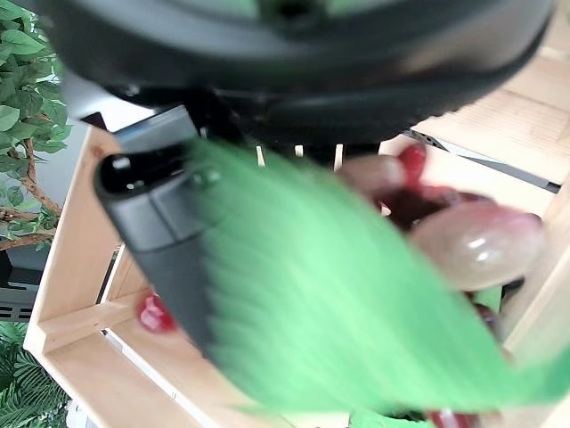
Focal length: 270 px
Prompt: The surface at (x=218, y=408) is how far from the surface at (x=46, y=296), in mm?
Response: about 196 mm

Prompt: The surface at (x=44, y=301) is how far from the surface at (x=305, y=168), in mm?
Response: about 311 mm

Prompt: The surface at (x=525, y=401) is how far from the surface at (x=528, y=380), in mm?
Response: about 12 mm

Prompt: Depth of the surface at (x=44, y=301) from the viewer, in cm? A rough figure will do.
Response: about 25 cm

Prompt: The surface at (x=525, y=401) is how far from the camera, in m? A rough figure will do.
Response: about 0.15 m

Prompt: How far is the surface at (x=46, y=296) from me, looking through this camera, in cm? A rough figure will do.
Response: about 25 cm

